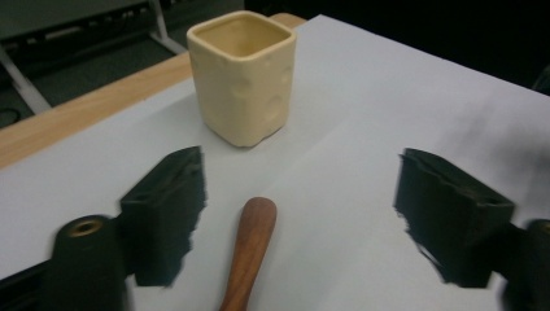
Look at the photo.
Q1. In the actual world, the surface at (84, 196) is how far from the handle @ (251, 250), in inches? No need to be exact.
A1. approx. 7 inches

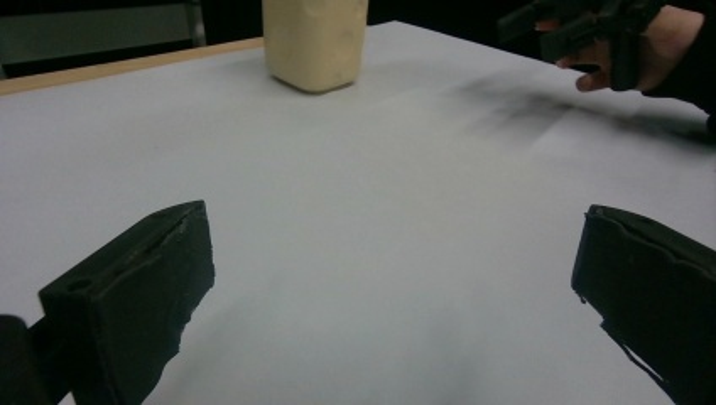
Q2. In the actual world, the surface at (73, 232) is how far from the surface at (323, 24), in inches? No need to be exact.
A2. approx. 10 inches

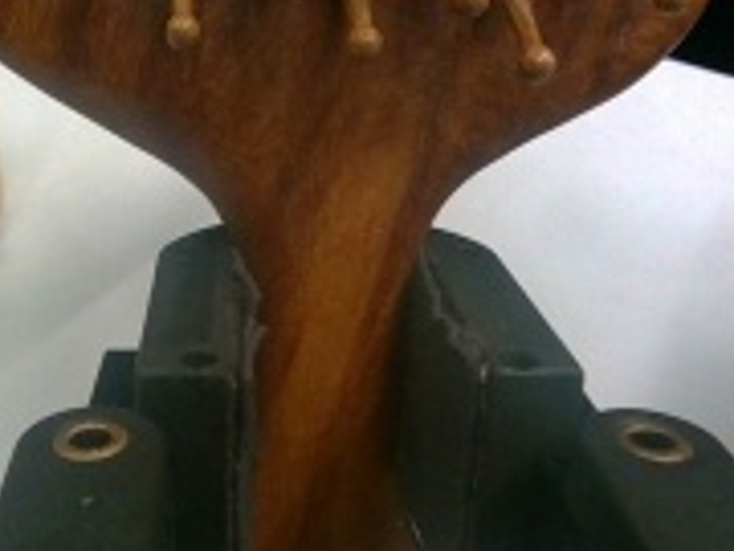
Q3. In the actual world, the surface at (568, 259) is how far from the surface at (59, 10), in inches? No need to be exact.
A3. approx. 11 inches

